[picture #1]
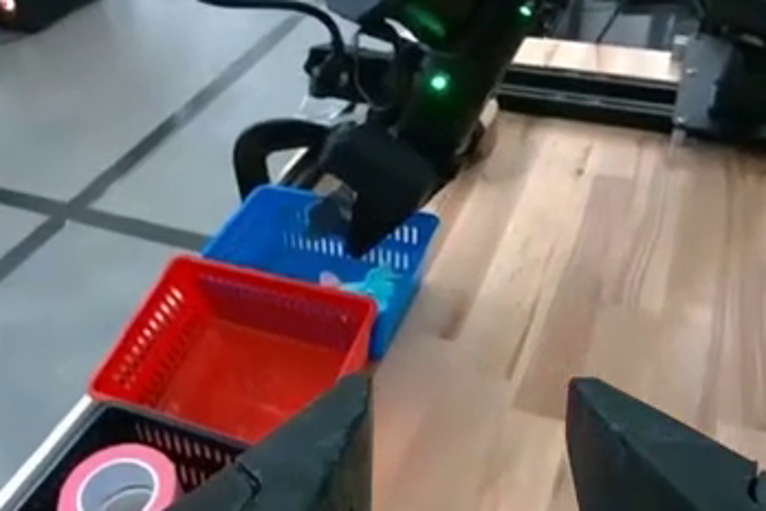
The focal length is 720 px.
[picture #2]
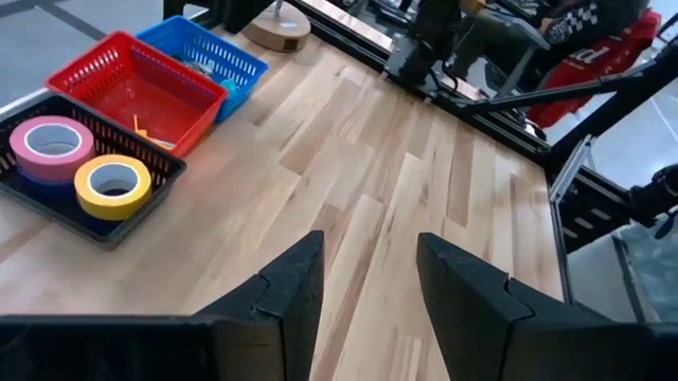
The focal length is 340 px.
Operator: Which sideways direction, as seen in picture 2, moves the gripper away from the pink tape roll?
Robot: right
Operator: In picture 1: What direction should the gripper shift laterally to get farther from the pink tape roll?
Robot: right
